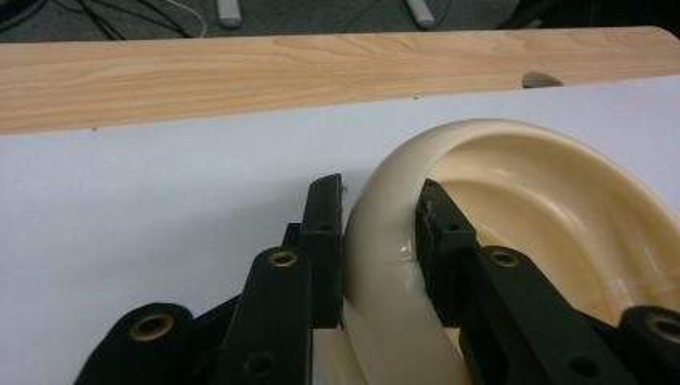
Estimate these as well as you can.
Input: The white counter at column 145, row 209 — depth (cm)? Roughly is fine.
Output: Maybe 17 cm.
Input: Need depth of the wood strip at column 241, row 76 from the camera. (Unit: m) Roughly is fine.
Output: About 0.26 m.
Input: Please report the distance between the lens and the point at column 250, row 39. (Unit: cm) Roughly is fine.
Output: The camera is 28 cm from the point at column 250, row 39.
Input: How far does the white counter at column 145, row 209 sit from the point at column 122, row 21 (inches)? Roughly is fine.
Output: About 50 in apart.
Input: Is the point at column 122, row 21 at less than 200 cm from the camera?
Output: Yep.
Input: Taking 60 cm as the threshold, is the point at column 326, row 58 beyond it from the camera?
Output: Nope.
